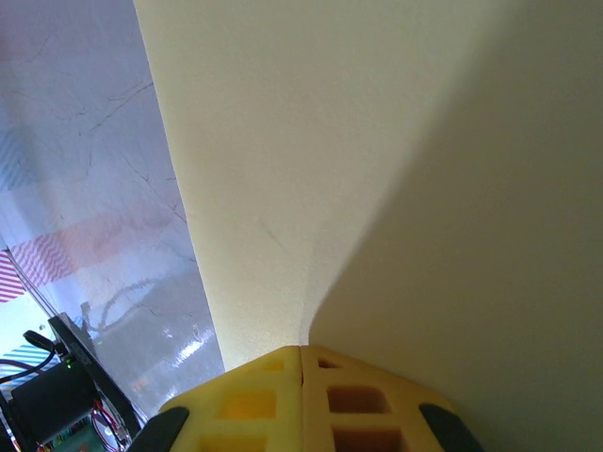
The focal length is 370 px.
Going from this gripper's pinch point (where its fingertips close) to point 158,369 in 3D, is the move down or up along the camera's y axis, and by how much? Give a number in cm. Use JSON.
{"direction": "down", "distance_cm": 4.2}

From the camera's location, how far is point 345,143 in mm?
60

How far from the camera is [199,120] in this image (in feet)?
0.279

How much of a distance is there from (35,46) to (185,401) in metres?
0.146

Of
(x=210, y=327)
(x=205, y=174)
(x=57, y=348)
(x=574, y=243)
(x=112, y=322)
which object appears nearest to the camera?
(x=574, y=243)

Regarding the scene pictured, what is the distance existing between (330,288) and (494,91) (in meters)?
0.047

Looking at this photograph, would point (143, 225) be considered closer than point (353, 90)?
No

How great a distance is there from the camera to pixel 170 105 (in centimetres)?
9.1

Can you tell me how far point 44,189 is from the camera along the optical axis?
21.9 centimetres

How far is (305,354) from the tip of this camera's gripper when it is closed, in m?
0.011

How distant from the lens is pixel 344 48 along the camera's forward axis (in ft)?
0.176

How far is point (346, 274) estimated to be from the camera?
0.072 metres

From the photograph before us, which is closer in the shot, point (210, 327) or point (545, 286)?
point (545, 286)

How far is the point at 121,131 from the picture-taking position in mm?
116

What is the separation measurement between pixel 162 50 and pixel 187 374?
139 millimetres

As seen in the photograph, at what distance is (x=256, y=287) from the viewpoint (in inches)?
3.80

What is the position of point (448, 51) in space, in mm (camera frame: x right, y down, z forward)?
(18, -21, 45)

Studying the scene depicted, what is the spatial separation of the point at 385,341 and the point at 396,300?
1.1 cm

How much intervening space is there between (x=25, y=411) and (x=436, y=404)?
1.355 ft

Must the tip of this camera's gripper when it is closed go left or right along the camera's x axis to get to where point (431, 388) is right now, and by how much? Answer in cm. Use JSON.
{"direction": "right", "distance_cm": 2.3}

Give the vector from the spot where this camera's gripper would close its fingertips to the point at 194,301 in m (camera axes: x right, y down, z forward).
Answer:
(-0.037, -0.009, 0.036)

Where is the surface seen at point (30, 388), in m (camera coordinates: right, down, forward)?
(-0.255, 0.154, 0.351)

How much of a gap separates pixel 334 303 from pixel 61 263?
26.8cm

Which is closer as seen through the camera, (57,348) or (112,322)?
(112,322)

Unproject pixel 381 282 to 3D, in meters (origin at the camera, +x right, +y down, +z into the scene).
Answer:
(0.015, 0.010, 0.067)

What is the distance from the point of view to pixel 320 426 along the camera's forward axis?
0.058m

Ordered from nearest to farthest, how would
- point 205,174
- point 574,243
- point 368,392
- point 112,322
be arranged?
point 574,243
point 368,392
point 205,174
point 112,322
